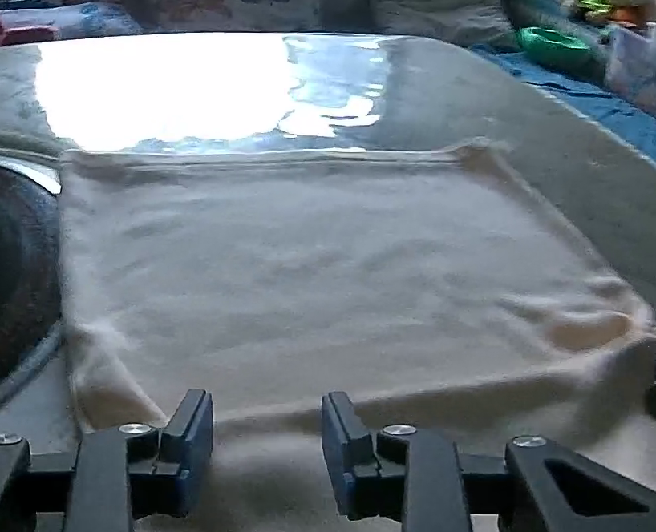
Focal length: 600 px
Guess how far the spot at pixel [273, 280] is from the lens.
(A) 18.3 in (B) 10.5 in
B
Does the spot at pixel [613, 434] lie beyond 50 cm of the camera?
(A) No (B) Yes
A
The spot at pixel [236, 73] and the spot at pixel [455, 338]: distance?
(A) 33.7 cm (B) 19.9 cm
A
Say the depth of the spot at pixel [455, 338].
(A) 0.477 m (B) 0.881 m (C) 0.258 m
C
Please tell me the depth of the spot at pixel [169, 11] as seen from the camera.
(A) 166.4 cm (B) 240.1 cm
A
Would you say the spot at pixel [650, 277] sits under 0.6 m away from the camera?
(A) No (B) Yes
B
